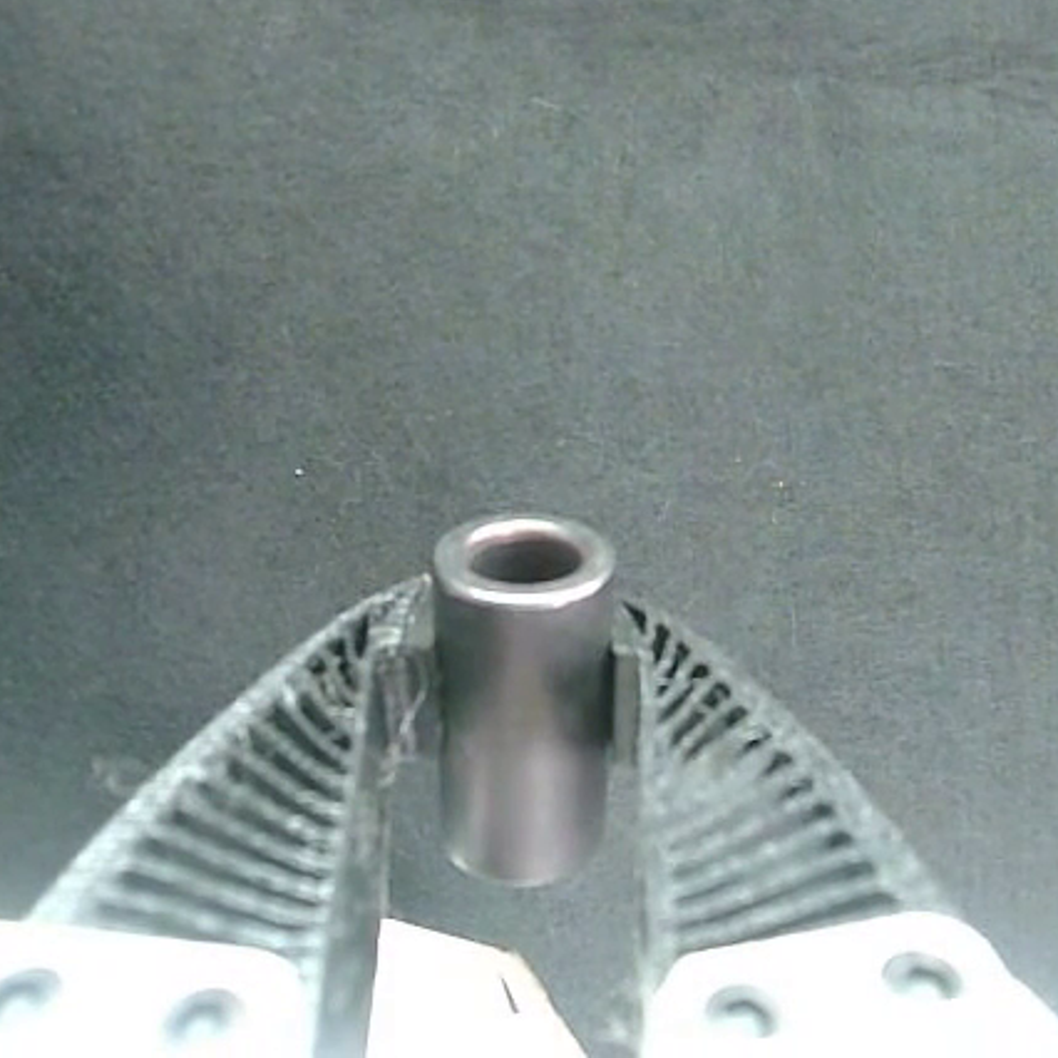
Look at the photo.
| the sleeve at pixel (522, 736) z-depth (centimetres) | 12 |
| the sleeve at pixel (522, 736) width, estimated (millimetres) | 19 |
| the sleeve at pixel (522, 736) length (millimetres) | 43 |
